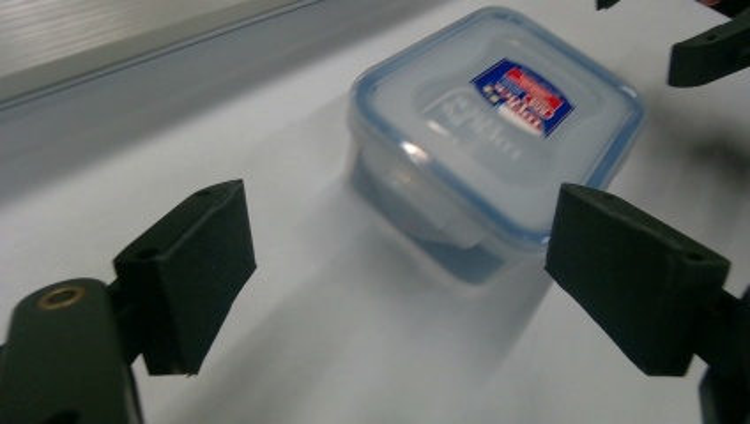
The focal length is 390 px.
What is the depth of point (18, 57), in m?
0.15
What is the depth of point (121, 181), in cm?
14.9
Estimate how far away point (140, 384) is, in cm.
11.4
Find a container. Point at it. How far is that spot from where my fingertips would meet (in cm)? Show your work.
Where the fingertips would meet: at (409, 219), depth: about 11.2 cm
Container: at (492, 119), depth: about 14.0 cm
Forward = object depth - fingertip depth = 14.0 - 11.2 = 2.8 cm
Right of the fingertips: about 3.3 cm
Down from the fingertips: about -3.6 cm
Straight-line distance = sqrt(forward^2 + right^2 + down^2) = sqrt(2.8^2 + 3.3^2 + (-3.6)^2) = 5.6 cm
